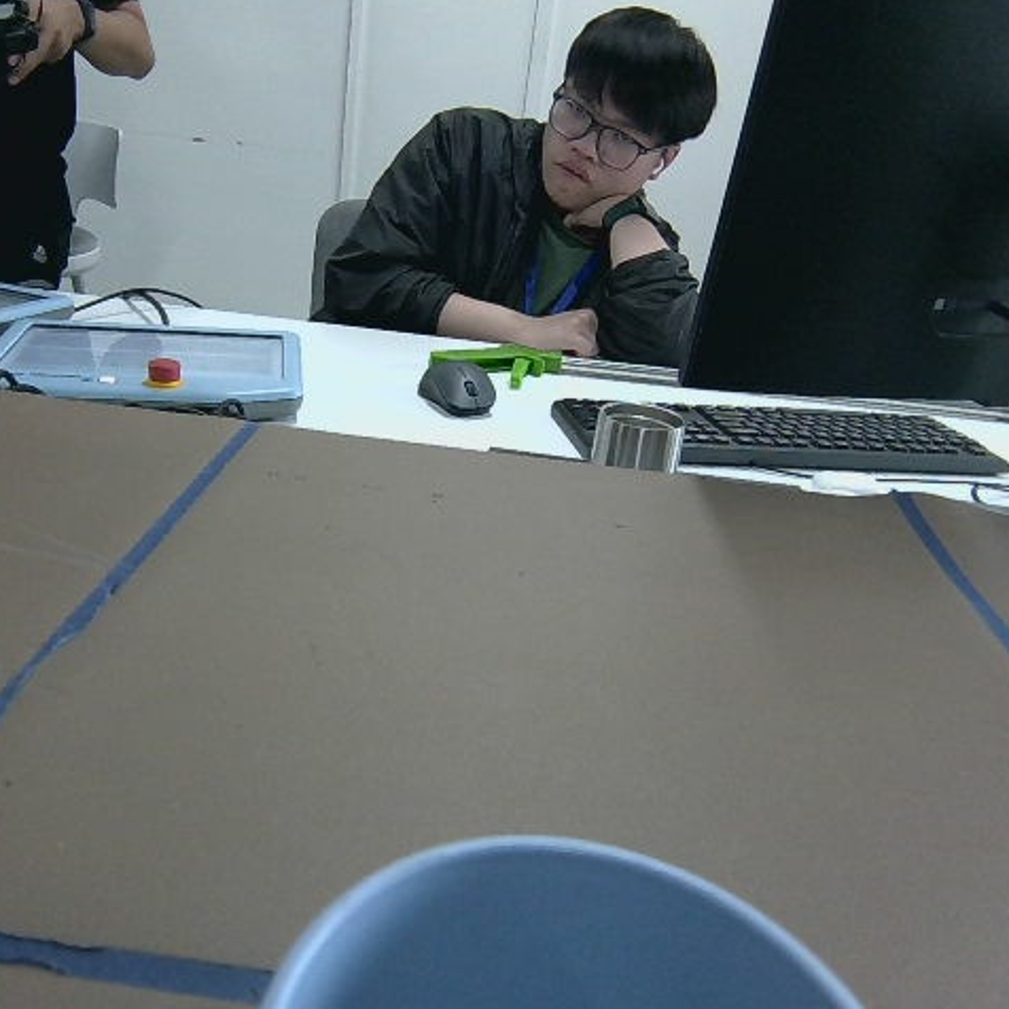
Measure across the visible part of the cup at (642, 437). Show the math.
Actual span ≈ 5.4 cm
Edge pixels: (596, 430), (680, 444)
Apparent span = √((680 − 596)² + (444 − 430)²) = 85 px
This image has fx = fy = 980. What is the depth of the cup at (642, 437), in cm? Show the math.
Depth = focal length × actual span ÷ apparent span = 980 × 5.4 ÷ 85 = 62.3 cm
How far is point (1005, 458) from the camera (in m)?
1.009
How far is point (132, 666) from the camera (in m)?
0.368
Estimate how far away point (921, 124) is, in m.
0.612
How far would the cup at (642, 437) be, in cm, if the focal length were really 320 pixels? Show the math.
Depth = focal length × actual span ÷ apparent span = 320 × 5.4 ÷ 85 = 20.3 cm
